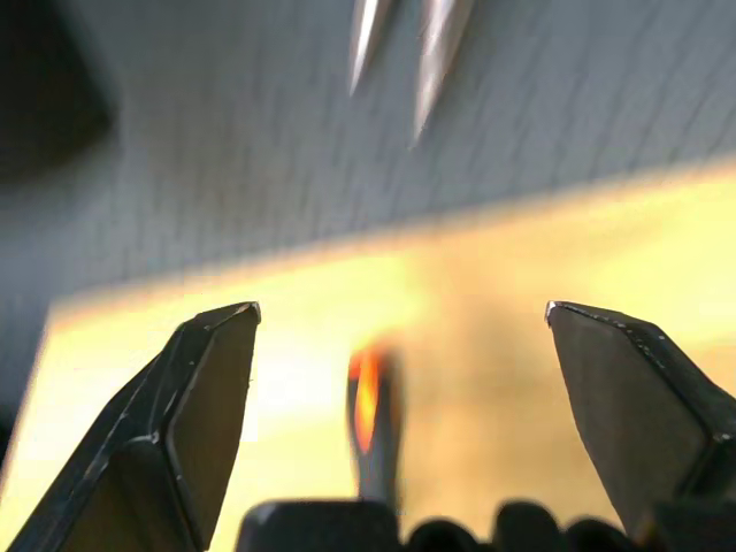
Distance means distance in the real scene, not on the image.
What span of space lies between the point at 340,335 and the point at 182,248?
132 mm

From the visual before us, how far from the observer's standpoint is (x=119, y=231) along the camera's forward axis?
1.000 ft

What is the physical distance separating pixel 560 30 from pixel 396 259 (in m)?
0.158

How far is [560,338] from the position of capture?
101mm

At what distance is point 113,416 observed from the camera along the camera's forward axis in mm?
63

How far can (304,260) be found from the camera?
319 mm

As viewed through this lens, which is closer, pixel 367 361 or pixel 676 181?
pixel 367 361

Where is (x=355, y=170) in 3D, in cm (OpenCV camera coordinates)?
(-0.7, -6.7, 27.8)

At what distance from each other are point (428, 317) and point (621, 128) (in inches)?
6.27

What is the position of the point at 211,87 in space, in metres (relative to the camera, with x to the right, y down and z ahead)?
(-0.082, -0.101, 0.236)

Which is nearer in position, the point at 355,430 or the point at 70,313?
the point at 355,430

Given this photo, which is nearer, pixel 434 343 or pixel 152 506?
pixel 152 506

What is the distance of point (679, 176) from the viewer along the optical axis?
29.5 cm

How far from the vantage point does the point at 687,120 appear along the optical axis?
0.260 meters

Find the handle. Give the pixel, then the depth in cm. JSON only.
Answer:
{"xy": [370, 405], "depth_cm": 22.6}

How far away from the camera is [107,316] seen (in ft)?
1.078

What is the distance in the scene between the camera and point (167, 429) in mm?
62
